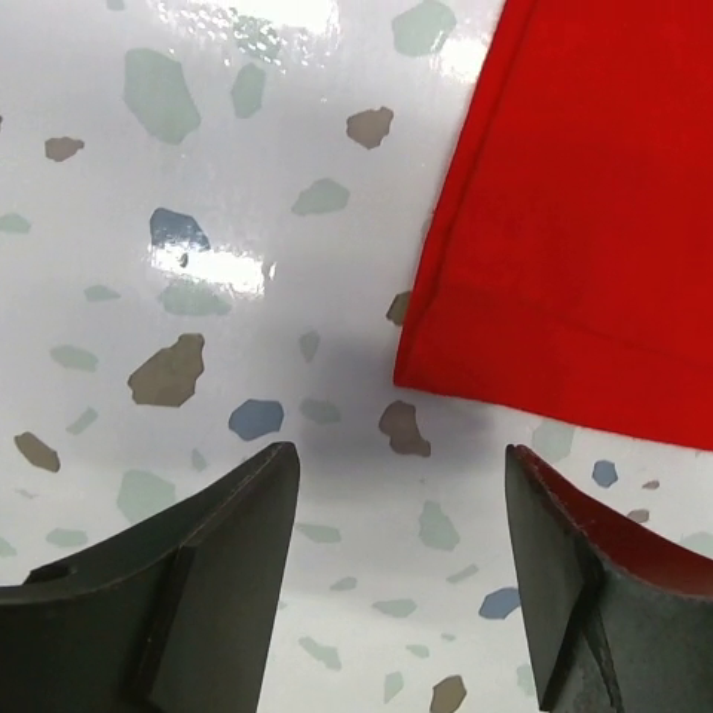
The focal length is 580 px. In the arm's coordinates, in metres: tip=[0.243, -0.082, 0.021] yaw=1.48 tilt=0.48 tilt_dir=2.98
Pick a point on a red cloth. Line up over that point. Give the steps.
Red cloth: at (661, 253)
Going straight down, the gripper lands at: (399, 428)
Offset right in the picture: about 0.069 m
Offset up in the picture: about 0.049 m
Picture right, in the arm's axes = (cos(yaw), sin(yaw)) = (cos(1.48), sin(1.48)) = (0.091, 0.996)
Picture up, in the arm's axes = (-sin(yaw), cos(yaw)) = (-0.996, 0.091)
Move = offset right * picture right + offset up * picture up = 0.069 * (0.091, 0.996) + 0.049 * (-0.996, 0.091) = (-0.043, 0.073) m
Goal = tip + move = (0.243, -0.082) + (-0.043, 0.073) = (0.200, -0.009) m
Distance to move = sqrt((-0.043)^2 + 0.073^2) = 0.085 m
Already lined up (within 0.02 m)? 0.085 >= 0.02, so no
